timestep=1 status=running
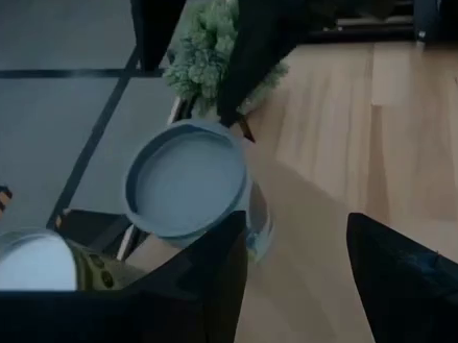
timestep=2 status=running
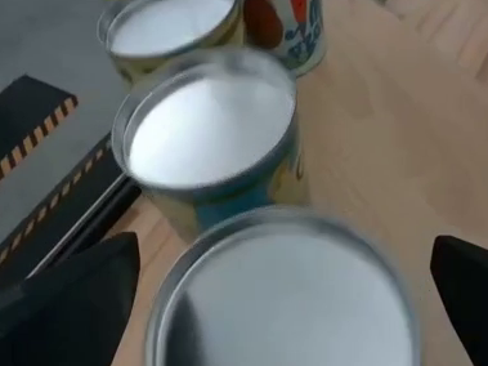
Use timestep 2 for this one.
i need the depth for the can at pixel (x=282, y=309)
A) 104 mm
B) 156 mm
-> A
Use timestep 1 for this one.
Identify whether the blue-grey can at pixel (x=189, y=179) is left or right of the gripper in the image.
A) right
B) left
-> B
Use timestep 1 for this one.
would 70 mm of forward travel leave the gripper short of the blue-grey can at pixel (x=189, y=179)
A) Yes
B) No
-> B
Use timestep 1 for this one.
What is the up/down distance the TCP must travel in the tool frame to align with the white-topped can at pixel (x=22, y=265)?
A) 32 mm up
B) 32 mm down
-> B
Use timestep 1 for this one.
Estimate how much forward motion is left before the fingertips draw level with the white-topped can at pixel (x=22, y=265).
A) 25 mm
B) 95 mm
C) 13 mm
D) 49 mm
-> A
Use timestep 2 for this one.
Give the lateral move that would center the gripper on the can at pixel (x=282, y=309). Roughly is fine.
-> 4 mm left
